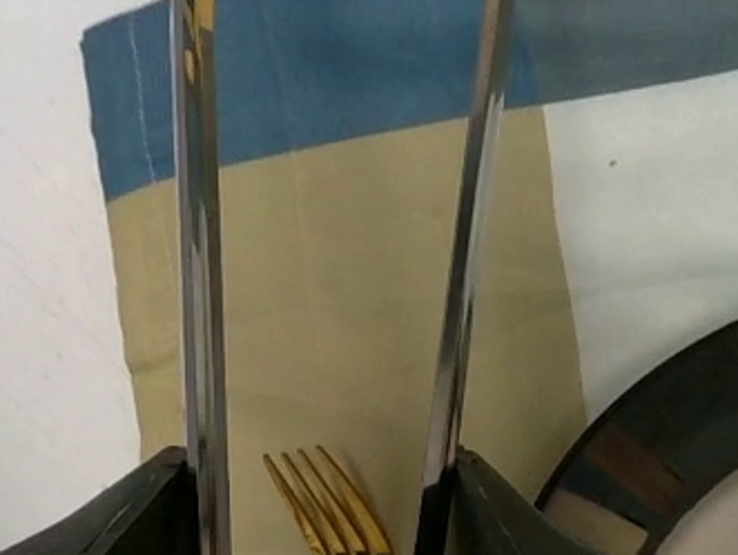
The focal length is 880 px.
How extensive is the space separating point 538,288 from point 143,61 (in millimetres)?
151

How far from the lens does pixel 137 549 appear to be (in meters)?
0.105

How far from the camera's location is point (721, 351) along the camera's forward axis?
0.689ft

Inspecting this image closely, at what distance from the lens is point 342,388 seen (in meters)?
0.268

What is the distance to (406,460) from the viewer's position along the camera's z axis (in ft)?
0.855

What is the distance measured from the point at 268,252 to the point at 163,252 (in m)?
0.040

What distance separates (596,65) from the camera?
24.1 cm

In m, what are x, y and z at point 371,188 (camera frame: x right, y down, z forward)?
(0.001, -0.026, 0.266)

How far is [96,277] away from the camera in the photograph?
310mm

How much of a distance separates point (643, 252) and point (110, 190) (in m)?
0.176

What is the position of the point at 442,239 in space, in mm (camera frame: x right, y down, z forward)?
(21, -11, 257)

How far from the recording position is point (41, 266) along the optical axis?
0.320 m

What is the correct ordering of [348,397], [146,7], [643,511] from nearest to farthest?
[643,511] < [348,397] < [146,7]

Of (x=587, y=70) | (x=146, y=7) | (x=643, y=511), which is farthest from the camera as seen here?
(x=146, y=7)

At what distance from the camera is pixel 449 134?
257mm

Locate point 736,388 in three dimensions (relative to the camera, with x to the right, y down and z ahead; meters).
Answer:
(0.089, 0.027, 0.211)

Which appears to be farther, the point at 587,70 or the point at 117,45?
the point at 117,45

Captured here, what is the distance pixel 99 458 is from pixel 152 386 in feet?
0.125

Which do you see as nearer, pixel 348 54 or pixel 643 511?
pixel 643 511

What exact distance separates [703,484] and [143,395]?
0.181 m

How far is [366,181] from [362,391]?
2.49 inches

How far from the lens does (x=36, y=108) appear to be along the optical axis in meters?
0.321
